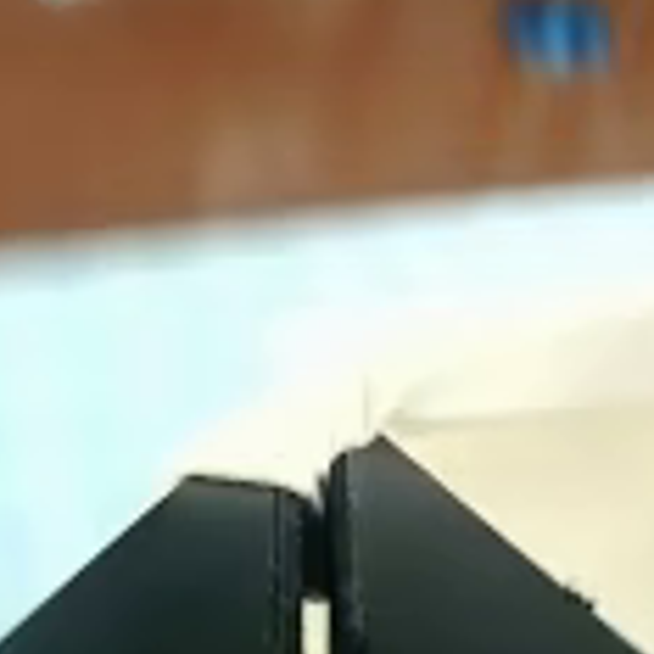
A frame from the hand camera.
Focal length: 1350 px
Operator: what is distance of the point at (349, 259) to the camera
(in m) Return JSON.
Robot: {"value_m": 1.000}
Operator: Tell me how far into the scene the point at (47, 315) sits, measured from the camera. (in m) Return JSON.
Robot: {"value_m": 0.922}
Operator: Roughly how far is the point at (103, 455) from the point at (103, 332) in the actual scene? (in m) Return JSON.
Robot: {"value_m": 0.106}
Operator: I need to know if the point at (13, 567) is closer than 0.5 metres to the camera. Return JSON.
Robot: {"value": false}
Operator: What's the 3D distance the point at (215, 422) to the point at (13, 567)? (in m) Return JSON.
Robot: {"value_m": 0.163}
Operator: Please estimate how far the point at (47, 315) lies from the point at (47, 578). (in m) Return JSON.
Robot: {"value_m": 0.211}
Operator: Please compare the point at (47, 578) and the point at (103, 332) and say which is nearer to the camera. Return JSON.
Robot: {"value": "point at (47, 578)"}
